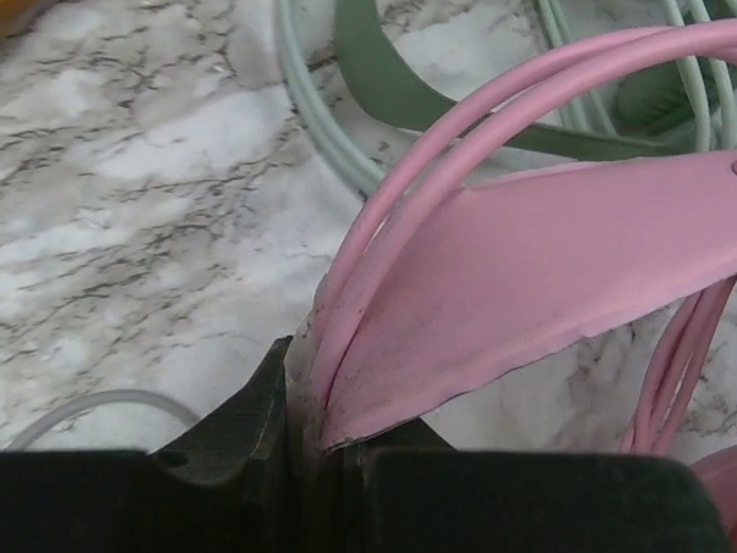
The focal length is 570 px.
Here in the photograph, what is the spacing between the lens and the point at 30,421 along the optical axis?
6.96 inches

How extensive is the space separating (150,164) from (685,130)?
20.0 centimetres

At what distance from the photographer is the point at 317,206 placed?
0.217 m

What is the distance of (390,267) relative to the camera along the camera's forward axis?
0.110 m

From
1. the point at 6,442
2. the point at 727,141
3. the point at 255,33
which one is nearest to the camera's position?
the point at 6,442

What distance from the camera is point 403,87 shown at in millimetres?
192

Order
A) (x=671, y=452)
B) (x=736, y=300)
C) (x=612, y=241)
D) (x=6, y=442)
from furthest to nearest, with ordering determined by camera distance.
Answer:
(x=736, y=300) → (x=671, y=452) → (x=6, y=442) → (x=612, y=241)

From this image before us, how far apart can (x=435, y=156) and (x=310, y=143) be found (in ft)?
0.385

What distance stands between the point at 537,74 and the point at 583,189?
23 mm

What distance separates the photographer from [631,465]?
34 millimetres

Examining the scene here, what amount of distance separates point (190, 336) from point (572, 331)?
14.5cm

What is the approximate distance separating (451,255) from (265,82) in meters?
0.143

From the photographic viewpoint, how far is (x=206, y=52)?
212 mm

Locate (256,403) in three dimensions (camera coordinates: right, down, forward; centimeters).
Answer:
(-1.9, 2.2, 9.6)

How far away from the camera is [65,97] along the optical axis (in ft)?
0.637

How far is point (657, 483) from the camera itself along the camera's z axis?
33 millimetres

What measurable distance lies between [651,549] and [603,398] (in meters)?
0.233

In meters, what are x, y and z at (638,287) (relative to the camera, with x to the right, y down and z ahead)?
(0.042, 0.002, 0.088)

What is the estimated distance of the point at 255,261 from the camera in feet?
0.678

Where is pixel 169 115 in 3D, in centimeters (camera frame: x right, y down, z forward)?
(-7.3, -5.9, 20.5)

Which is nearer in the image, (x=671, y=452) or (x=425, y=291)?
(x=425, y=291)

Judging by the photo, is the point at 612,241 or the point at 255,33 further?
the point at 255,33

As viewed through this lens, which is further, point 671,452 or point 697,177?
point 671,452
